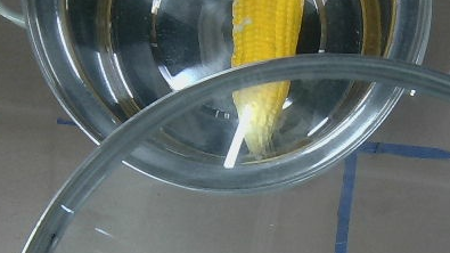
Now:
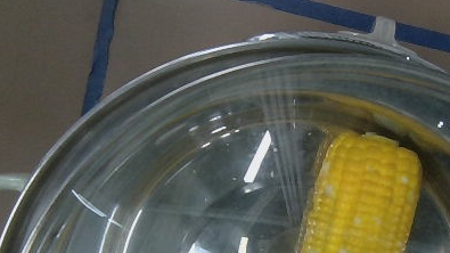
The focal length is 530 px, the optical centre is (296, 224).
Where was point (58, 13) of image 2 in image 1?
out of view
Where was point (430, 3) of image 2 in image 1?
out of view
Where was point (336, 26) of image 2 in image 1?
out of view
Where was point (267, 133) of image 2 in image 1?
out of view
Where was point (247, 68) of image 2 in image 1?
out of view
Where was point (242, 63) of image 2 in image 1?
out of view
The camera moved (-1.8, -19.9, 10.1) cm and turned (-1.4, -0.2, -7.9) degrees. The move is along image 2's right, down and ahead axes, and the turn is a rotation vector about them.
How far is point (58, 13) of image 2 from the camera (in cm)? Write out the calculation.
In image 1: out of view, so can't triangulate
Estimated depth ≈ 31.3 cm
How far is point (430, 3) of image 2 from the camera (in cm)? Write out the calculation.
In image 1: out of view, so can't triangulate
Estimated depth ≈ 31.5 cm
